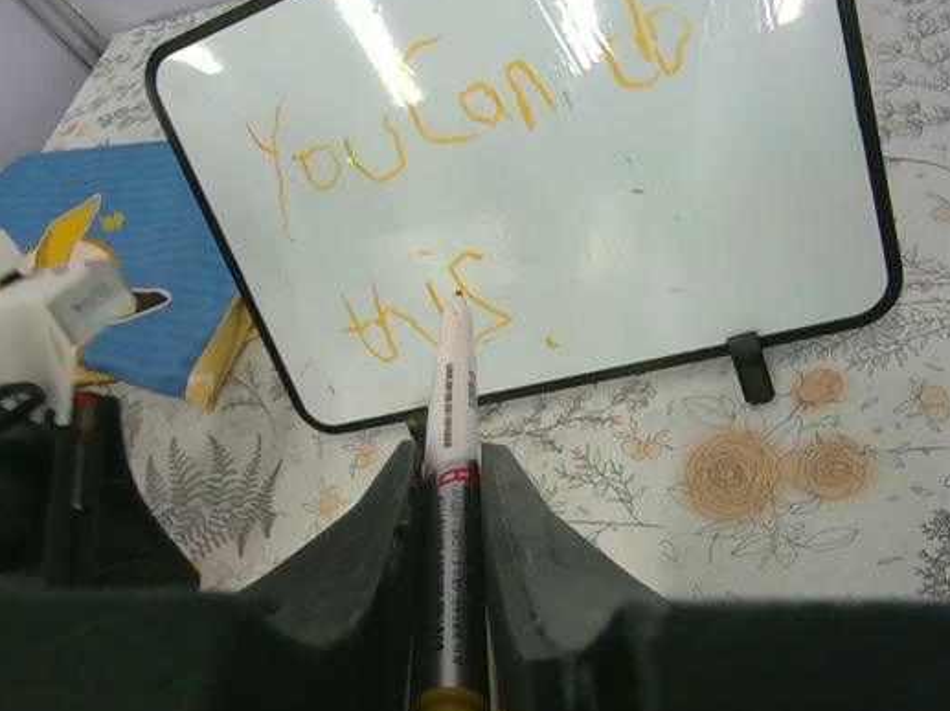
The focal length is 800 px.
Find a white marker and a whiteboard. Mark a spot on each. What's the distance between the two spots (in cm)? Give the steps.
White marker: pixel (452, 383), depth ≈ 17.0 cm
Whiteboard: pixel (702, 173), depth ≈ 32.3 cm
Difference across the image ≈ 12.9 cm
Depth difference = 32.3 − 17.0 = 15.3 cm
Distance = √(difference across the image² + depth difference²) = √(12.9² + 15.3²) = 20.0 cm
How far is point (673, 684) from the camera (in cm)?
3.3
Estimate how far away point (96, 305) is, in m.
0.352
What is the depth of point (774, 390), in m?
0.364
